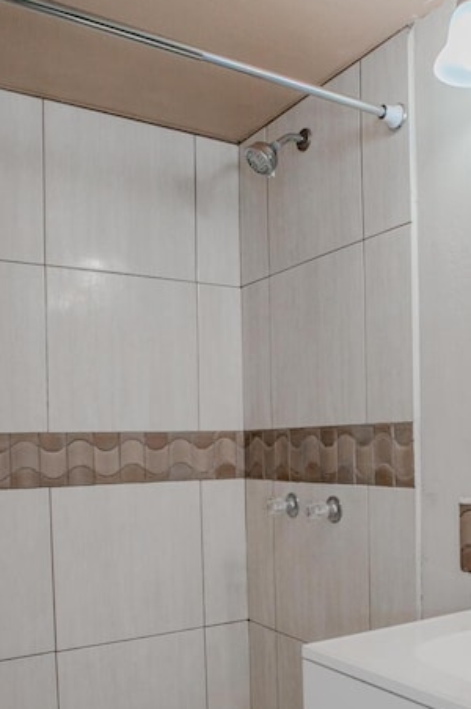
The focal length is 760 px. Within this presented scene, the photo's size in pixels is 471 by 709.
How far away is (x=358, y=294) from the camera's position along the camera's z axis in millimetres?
2003

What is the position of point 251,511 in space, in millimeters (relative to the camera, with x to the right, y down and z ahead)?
(55, 519, 2455)

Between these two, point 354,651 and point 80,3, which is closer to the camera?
point 354,651

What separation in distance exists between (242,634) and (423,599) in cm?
89

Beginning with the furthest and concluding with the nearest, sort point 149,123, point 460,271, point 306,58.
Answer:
point 149,123 → point 306,58 → point 460,271

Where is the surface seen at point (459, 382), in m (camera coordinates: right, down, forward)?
(0.50, 0.07, 1.68)

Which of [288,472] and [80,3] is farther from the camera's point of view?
[288,472]

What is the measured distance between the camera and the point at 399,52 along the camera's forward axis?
1.92 m

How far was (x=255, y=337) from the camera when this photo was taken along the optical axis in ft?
8.14

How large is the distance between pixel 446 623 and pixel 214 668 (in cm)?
114

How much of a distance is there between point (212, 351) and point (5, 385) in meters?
0.65

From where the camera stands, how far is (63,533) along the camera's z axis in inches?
86.7

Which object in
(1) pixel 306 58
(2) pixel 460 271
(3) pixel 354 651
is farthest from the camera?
(1) pixel 306 58

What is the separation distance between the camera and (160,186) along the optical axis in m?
2.48

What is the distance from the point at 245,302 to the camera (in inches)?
100

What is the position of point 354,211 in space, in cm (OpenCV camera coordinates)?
(31, -36, 204)

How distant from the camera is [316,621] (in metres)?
2.09

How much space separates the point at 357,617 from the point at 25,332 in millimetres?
1202

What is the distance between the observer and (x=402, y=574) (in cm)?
178

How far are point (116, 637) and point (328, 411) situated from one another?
0.93 m

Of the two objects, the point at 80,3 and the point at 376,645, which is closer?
the point at 376,645

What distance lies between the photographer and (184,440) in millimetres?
2418

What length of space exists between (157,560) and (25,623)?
0.42 m
